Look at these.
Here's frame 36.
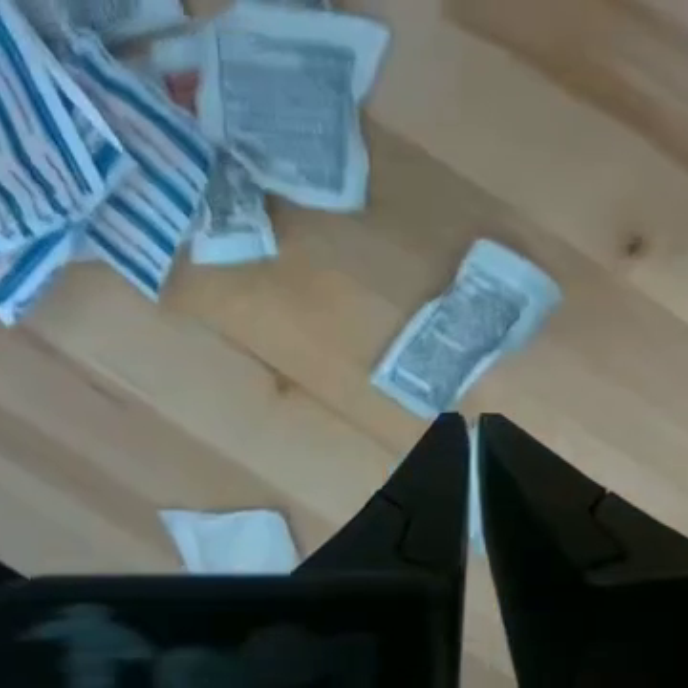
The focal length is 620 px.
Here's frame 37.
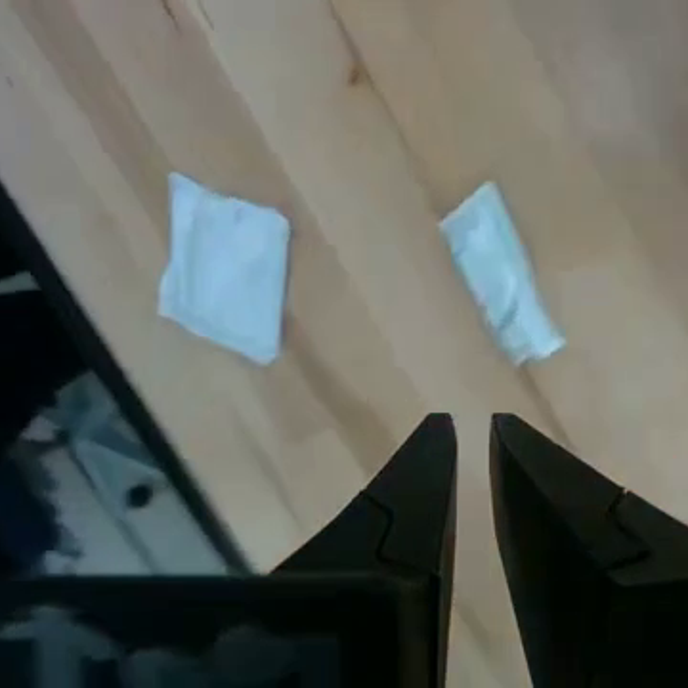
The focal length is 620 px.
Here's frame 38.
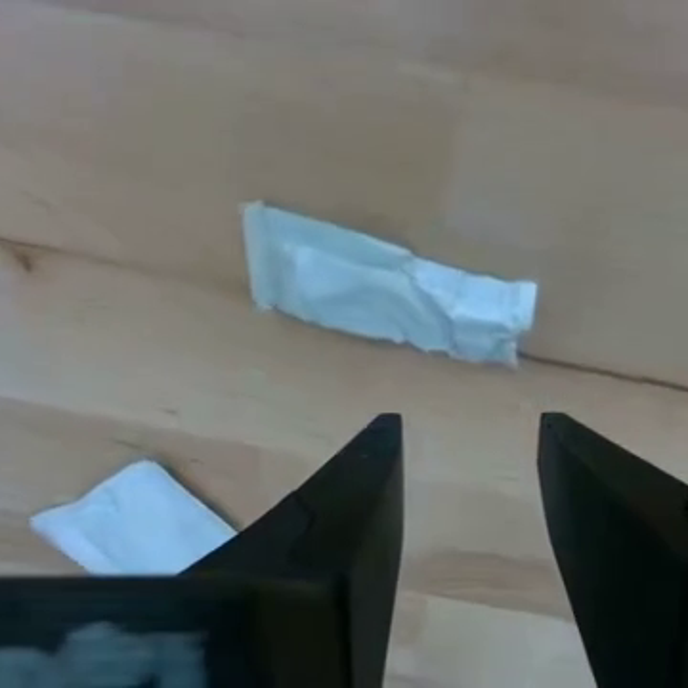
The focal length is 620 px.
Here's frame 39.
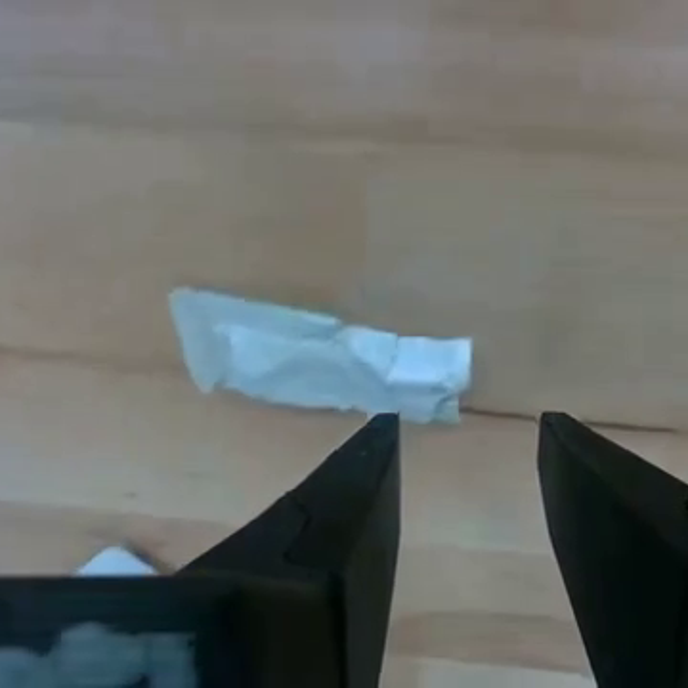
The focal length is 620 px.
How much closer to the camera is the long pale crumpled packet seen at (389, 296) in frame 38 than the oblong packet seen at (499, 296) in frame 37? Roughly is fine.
0.07 metres
